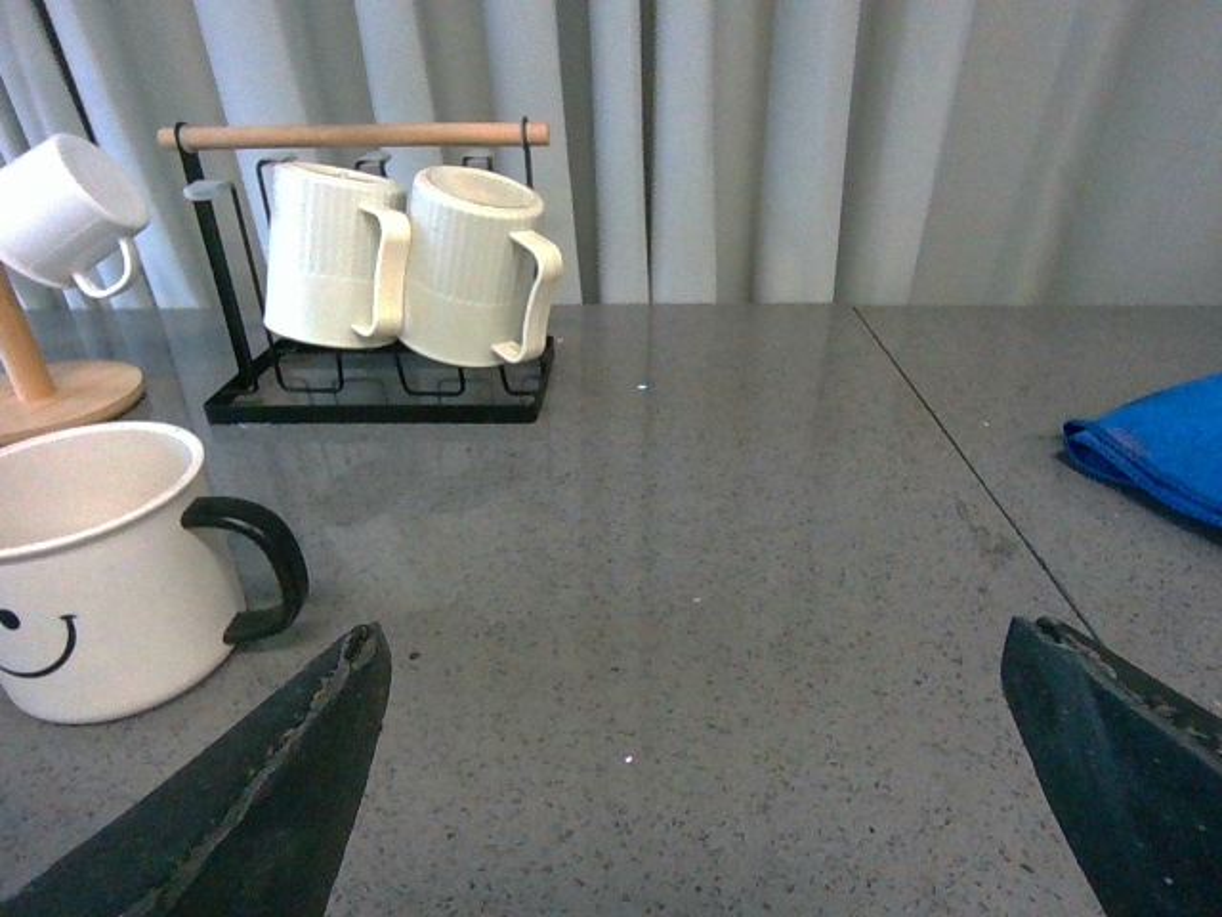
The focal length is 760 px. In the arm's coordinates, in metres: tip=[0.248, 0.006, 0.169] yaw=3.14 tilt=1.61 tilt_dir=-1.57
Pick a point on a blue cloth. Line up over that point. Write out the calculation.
Blue cloth: pixel (1156, 442)
Spot straight below the gripper: below the picture
Error right in the picture ≈ 0.279 m
Error up in the picture ≈ 0.285 m
Picture right, in the arm's axes = (cos(yaw), sin(yaw)) = (cos(3.14), sin(3.14)) = (-1.000, 0.002)
Picture up, in the arm's axes = (-sin(yaw), cos(yaw)) = (-0.002, -1.000)
Move = error right × picture right + error up × picture up = 0.279 × (-1.000, 0.002) + 0.285 × (-0.002, -1.000) = (-0.280, -0.284) m
Target = tip + move = (0.248, 0.006) + (-0.280, -0.284) = (-0.032, -0.278) m
Length of the move = √((-0.280)² + (-0.284)²) = 0.399 m
Lined up to begin with (within 0.02 m)? 0.399 ≥ 0.02, so no
